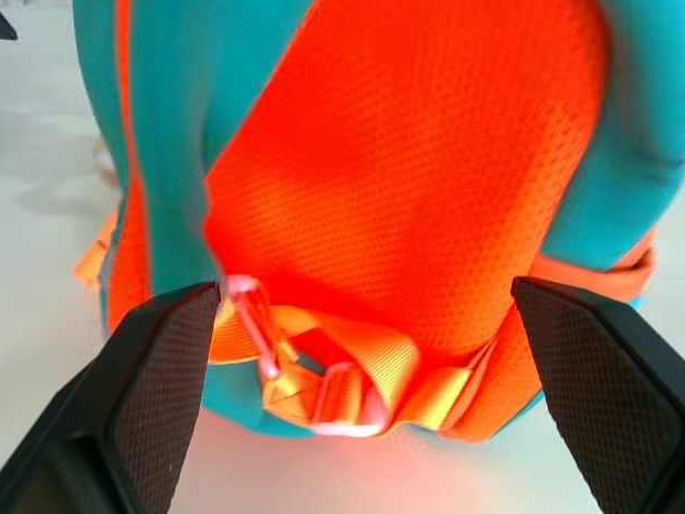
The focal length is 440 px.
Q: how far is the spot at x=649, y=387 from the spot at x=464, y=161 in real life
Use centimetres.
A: 6.5 centimetres
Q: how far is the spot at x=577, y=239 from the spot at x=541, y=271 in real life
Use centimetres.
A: 1.2 centimetres
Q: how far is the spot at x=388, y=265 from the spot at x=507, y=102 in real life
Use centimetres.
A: 5.9 centimetres
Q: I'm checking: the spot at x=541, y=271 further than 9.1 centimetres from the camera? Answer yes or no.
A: yes
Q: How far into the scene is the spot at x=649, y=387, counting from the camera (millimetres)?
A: 63 millimetres
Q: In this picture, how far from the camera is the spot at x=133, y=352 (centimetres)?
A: 6.7 centimetres
